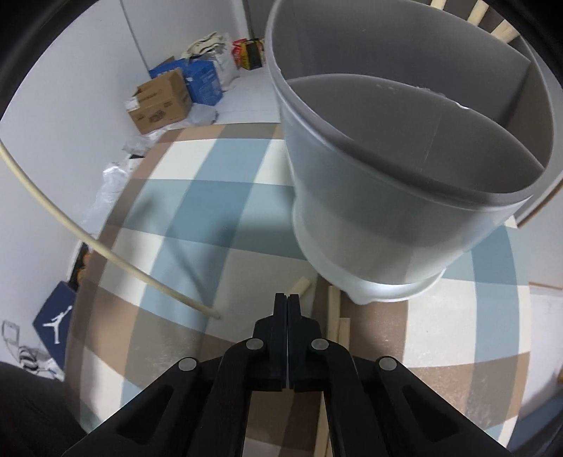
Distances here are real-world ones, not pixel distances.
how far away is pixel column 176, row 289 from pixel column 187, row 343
40mm
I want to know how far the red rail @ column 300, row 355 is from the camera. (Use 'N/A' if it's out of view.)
N/A
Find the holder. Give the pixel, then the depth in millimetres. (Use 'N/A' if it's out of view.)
column 387, row 197, 47mm
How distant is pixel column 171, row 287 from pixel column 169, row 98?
942mm
